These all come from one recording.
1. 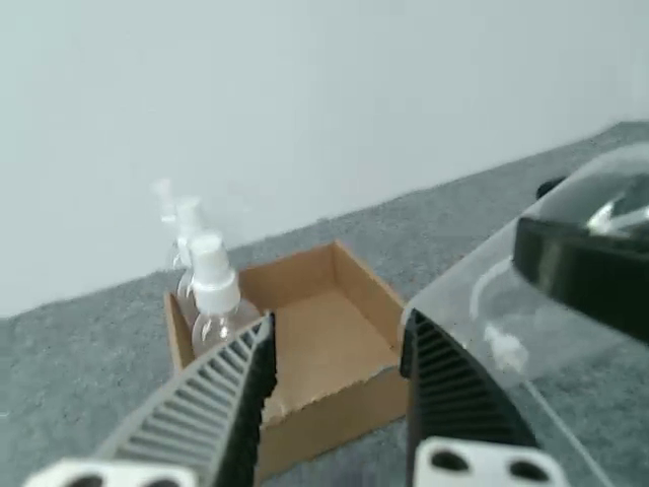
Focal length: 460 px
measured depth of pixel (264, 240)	57 centimetres
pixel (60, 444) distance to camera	34 centimetres
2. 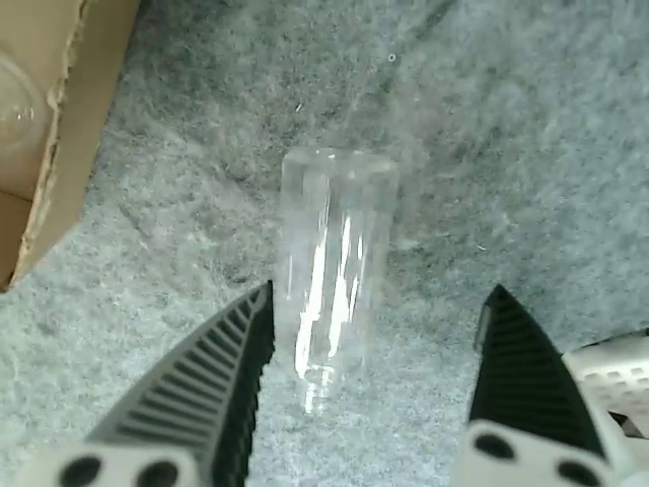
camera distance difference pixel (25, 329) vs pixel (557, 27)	6 centimetres
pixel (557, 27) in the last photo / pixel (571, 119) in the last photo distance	4 centimetres
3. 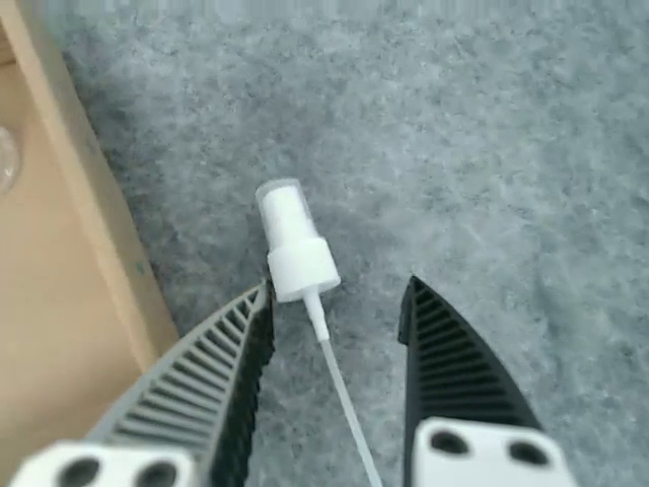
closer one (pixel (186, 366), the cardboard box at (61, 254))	Pixel (186, 366)
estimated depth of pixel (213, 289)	18 centimetres
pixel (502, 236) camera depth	20 centimetres
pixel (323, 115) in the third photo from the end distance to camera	54 centimetres
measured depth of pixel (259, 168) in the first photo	53 centimetres
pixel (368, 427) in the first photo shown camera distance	30 centimetres
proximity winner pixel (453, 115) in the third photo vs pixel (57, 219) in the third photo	Pixel (57, 219) in the third photo
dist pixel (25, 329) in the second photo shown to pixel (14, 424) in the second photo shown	7 centimetres
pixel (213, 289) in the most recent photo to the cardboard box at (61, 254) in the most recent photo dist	6 centimetres
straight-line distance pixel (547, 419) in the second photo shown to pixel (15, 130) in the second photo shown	22 centimetres
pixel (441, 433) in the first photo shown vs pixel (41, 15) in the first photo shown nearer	Pixel (441, 433) in the first photo shown
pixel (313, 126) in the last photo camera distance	21 centimetres
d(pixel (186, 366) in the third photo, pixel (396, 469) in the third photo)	11 centimetres
